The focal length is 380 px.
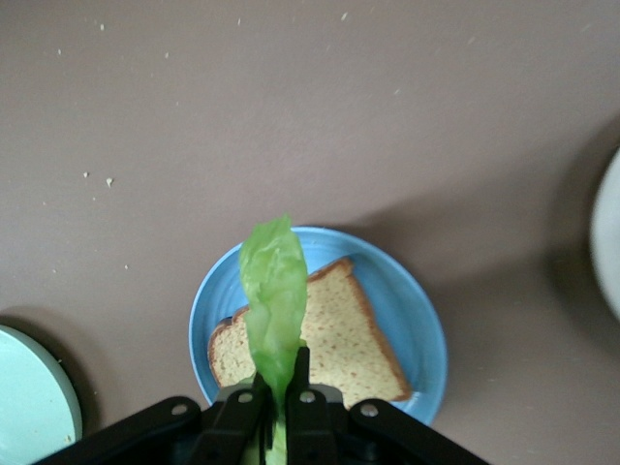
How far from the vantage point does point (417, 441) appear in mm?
96

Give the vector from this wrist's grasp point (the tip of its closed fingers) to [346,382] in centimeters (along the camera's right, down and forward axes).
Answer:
(3.4, 4.3, 9.6)

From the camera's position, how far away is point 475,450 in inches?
11.58

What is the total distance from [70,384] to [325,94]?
0.37 m

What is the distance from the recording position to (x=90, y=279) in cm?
35.0

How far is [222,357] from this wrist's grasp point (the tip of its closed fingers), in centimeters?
15.5

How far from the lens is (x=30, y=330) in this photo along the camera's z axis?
14.95 inches

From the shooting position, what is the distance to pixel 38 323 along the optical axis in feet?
1.23

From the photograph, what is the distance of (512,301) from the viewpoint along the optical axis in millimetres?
267

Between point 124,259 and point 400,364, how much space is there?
254 millimetres

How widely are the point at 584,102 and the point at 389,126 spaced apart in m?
0.12

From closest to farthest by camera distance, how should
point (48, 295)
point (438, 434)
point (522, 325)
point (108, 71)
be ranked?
point (438, 434)
point (522, 325)
point (108, 71)
point (48, 295)

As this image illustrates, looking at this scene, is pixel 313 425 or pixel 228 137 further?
pixel 228 137

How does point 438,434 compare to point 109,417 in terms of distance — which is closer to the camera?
point 438,434

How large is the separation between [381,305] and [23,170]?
1.136 feet

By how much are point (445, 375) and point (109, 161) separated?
1.053 ft

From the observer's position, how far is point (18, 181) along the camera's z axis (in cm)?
35.0

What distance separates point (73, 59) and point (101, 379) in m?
0.30

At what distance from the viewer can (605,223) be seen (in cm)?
22.9

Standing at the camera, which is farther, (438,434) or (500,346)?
(500,346)

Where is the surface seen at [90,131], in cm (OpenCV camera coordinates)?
(-19.3, -8.9, 32.3)

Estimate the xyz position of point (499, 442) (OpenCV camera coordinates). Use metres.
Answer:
(0.145, 0.162, 0.288)

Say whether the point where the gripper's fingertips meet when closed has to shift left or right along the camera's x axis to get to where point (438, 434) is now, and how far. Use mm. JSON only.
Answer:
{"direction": "right", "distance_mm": 45}

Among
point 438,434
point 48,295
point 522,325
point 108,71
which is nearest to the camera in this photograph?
point 438,434

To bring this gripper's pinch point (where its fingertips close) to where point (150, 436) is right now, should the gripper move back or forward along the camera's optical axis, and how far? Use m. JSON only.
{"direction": "back", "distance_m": 0.065}

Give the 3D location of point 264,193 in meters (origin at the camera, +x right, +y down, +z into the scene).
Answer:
(-0.038, -0.032, 0.297)

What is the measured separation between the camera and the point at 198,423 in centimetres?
11.1
